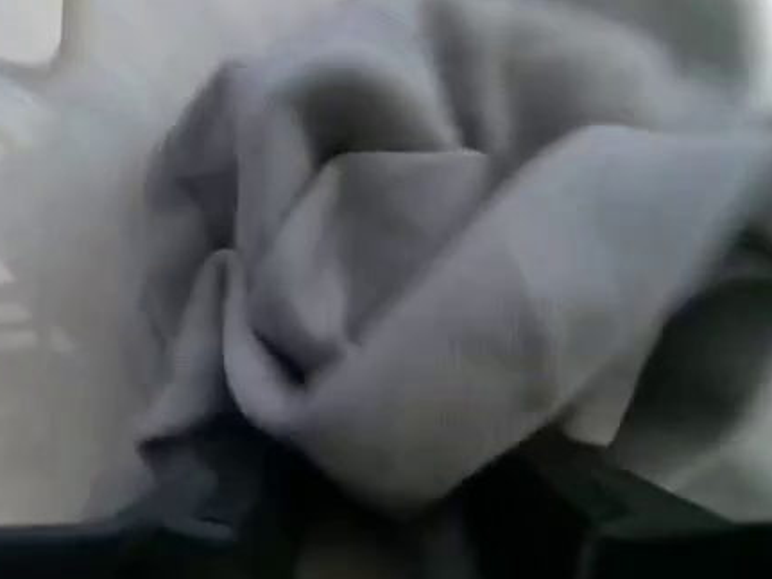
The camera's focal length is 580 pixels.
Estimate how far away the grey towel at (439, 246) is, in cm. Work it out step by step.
Physical size ≈ 8.3 cm
Edges: (159, 158), (665, 317)
Apparent size = √((665 − 159)² + (317 − 158)²) = 530 px
Distance from the camera = focal length × physical size / apparent size = 580 × 8.3 / 530 = 9.1 cm
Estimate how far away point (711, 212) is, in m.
0.085
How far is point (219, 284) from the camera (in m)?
0.091
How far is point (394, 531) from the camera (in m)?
0.086
